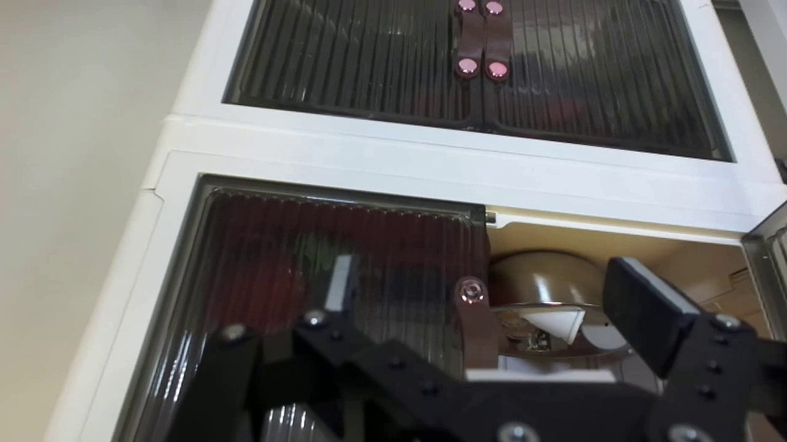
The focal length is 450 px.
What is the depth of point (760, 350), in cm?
11.2
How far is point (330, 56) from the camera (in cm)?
35.9
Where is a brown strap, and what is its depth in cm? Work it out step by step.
Location: (479, 326)
Opposite edges: (470, 276), (484, 367)
Size in pixels = √((484 − 470)² + (367 − 276)²) = 92 px
Physical size ≈ 5.5 cm
Depth = focal length × physical size / size in pixels = 450 × 5.5 / 92 = 26.9 cm
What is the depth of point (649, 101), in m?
0.370
